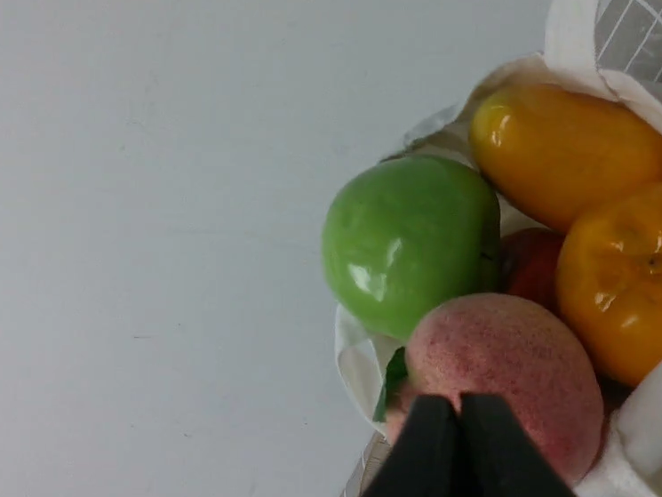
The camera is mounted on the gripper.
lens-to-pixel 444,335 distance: 11.0 inches.
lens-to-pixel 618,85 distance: 11.4 inches.
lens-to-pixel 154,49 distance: 22.6 inches.
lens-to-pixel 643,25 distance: 19.3 inches.
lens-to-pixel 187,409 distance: 30.4 inches.
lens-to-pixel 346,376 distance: 15.0 inches.
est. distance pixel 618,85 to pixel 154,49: 14.7 inches.
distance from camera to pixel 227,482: 32.8 inches.
